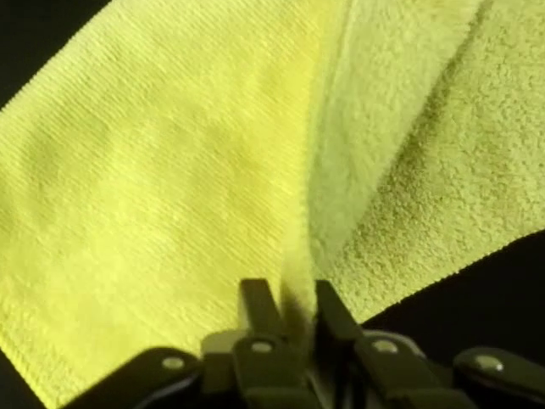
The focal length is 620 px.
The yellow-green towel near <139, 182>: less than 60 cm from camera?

Yes

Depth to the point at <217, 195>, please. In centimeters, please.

The point at <217, 195> sits about 23.5 cm away.

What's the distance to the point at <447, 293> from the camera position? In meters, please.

The camera is 0.271 m from the point at <447, 293>.

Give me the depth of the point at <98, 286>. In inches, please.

About 9.2 in from the camera.

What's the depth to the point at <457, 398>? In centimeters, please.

Looks like 10.6 cm.

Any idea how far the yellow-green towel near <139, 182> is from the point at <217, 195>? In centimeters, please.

I'd say 3.0 cm.

